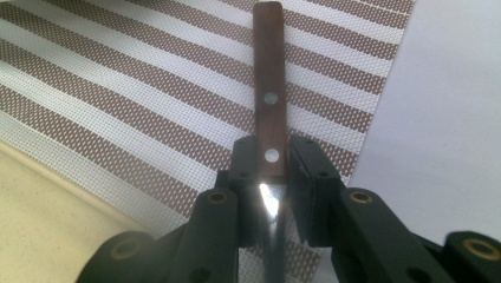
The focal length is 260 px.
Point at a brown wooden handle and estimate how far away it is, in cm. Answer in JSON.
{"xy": [268, 13], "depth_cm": 10.9}
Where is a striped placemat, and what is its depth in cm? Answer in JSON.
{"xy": [128, 92], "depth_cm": 12.9}
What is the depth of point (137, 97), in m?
0.128
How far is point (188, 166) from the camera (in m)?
0.114
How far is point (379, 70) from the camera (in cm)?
12.8
